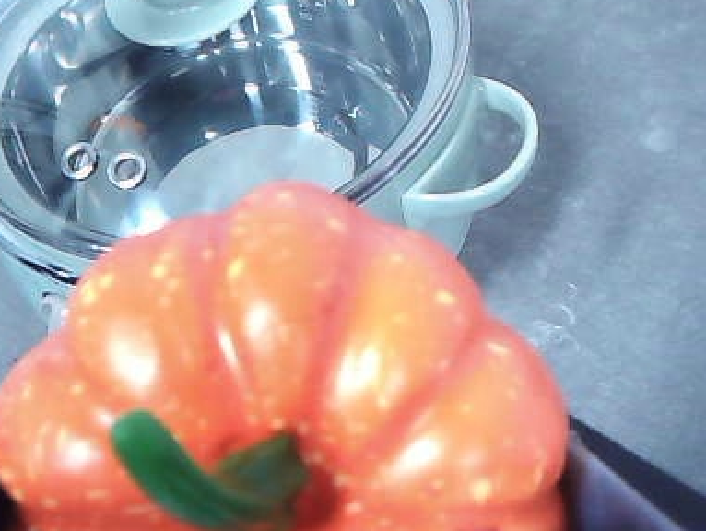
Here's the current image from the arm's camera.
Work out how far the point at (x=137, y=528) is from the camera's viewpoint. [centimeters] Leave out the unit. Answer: 10.0
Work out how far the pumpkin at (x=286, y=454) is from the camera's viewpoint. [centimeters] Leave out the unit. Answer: 9.6
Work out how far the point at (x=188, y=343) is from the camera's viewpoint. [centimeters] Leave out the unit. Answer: 10.0
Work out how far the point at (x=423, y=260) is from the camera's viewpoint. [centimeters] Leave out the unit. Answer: 11.3
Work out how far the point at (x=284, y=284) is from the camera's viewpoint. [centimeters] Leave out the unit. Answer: 10.3
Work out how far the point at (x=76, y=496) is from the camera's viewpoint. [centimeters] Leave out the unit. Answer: 9.9
